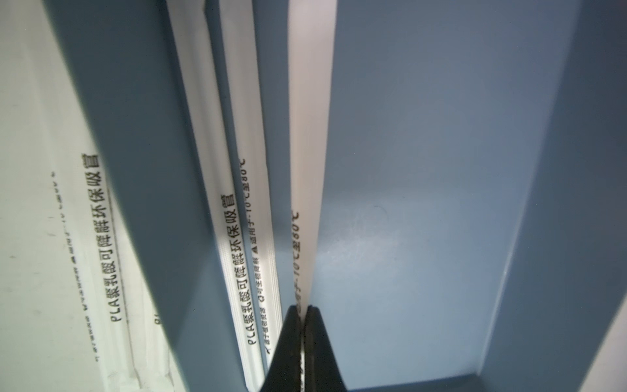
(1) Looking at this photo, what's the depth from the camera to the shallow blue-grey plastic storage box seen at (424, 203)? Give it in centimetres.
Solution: 11.5
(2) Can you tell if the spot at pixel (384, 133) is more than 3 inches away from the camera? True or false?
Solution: true
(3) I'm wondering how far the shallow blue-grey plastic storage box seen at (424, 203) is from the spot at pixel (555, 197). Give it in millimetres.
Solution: 63
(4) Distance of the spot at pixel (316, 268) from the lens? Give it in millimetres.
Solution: 124
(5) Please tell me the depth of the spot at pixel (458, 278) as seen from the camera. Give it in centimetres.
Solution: 13.2
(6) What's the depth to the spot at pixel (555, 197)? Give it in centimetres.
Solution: 10.9
